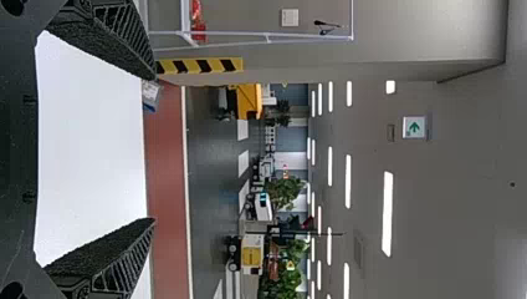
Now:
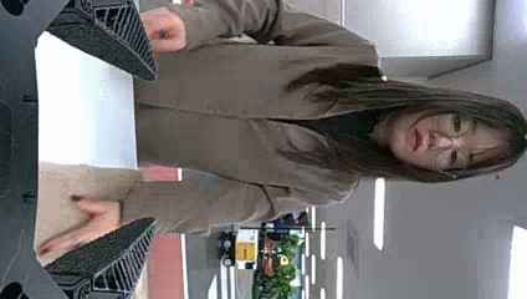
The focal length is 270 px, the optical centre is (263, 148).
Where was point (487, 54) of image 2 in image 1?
[500, 58]
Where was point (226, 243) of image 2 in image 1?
[232, 248]
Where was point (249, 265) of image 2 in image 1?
[254, 271]
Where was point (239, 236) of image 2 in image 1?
[244, 240]
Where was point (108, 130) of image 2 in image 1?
[115, 138]
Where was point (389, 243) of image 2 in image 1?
[396, 249]
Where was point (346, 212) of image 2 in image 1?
[352, 217]
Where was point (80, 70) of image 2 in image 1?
[87, 77]
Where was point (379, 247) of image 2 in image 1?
[387, 253]
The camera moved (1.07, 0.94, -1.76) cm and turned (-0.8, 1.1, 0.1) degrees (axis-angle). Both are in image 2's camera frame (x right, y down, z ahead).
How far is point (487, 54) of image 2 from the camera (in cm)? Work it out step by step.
Same point in image 1: (500, 58)
Lens distortion: small
Without the rotation = (500, 58) rotated by (0.8, -1.1, -0.1) degrees = (492, 55)
Shift in x = 492 - 487 = 5 px, too small to triangulate
Depth ≈ 192.8 cm
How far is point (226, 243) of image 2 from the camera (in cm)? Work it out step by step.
Same point in image 1: (232, 248)
Lens distortion: small
Without the rotation = (232, 248) rotated by (0.8, -1.1, -0.1) degrees = (227, 244)
Shift in x = 227 - 226 = 1 px, too small to triangulate
Depth ≈ 532.1 cm
